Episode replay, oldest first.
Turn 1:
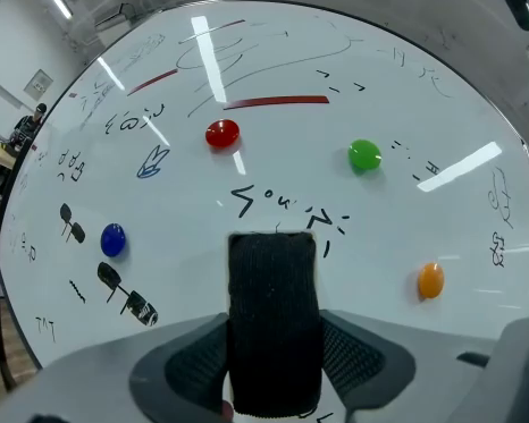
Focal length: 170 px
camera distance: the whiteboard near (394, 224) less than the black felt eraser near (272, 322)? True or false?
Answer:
false
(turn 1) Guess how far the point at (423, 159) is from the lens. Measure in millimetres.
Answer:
137mm
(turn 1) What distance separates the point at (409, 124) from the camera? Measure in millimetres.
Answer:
151mm
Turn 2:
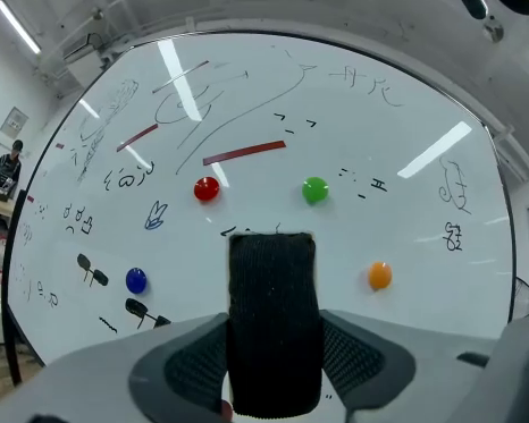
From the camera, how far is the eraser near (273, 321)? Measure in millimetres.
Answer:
73mm
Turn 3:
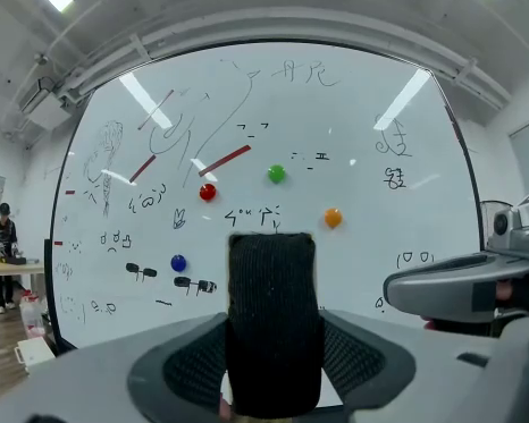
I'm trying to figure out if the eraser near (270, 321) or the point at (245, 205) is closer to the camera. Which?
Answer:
the eraser near (270, 321)
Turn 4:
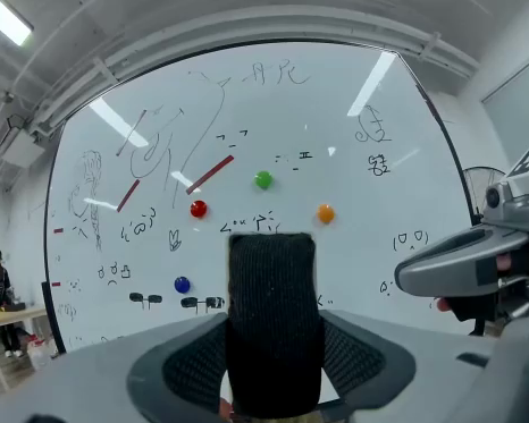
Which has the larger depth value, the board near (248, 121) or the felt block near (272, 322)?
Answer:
the board
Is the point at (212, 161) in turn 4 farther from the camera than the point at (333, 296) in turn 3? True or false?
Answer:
true
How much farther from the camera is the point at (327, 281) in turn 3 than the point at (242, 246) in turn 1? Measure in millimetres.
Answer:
162mm
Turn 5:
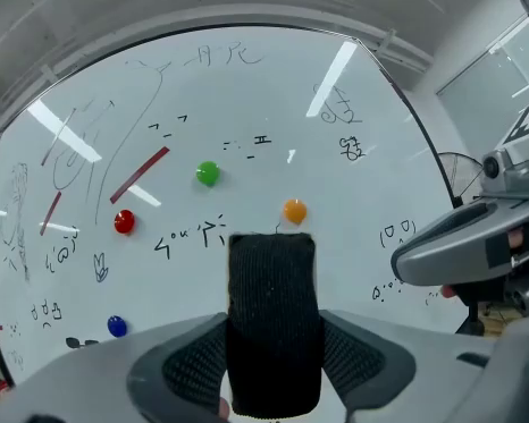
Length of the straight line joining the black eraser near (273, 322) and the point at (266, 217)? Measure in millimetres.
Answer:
150mm
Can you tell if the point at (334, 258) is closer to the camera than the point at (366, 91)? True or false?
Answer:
true
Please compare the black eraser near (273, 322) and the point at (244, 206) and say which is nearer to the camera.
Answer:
the black eraser near (273, 322)
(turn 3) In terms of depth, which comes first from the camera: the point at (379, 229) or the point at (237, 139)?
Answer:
the point at (379, 229)
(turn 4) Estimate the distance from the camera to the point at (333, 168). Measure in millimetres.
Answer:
301mm
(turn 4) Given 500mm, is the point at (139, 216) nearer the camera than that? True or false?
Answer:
true
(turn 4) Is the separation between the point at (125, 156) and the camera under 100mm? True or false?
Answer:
false
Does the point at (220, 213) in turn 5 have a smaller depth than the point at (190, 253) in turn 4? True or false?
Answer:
true
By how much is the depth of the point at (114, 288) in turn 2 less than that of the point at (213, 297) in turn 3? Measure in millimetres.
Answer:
98mm
